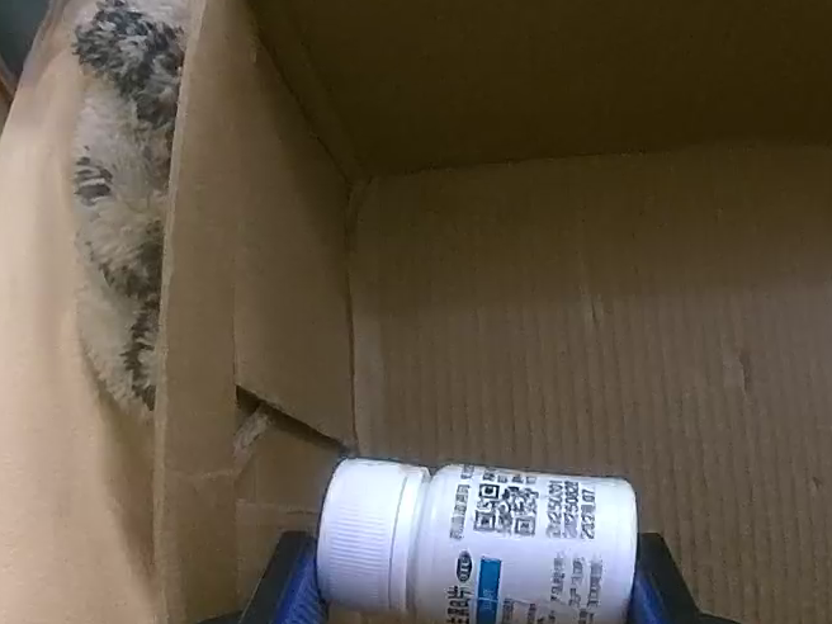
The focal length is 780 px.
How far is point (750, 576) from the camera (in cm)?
19.0
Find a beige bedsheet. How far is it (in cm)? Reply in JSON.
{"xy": [24, 567], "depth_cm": 22.2}
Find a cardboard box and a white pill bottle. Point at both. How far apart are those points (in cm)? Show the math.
Cardboard box: pixel (799, 183), depth ≈ 21.6 cm
White pill bottle: pixel (462, 549), depth ≈ 10.5 cm
Difference across the image ≈ 12.6 cm
Depth difference = 21.6 − 10.5 = 11.1 cm
Total distance = √(difference across the image² + depth difference²) = √(12.6² + 11.1²) = 16.8 cm
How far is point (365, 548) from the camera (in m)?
0.106
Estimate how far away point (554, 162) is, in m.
0.224
